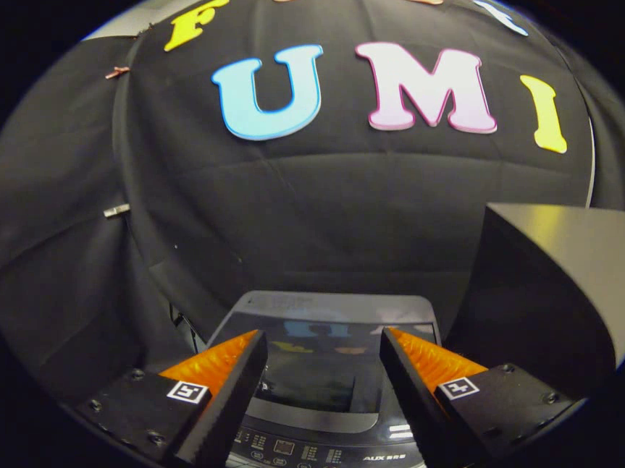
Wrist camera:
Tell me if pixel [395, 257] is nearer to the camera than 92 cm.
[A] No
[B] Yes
B
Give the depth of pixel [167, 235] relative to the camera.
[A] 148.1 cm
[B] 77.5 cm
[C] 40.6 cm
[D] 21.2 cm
B
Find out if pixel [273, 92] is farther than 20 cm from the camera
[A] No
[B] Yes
B
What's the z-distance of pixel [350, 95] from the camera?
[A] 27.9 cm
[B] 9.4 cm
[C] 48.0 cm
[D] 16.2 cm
C
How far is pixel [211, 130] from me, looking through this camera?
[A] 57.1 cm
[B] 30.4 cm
A
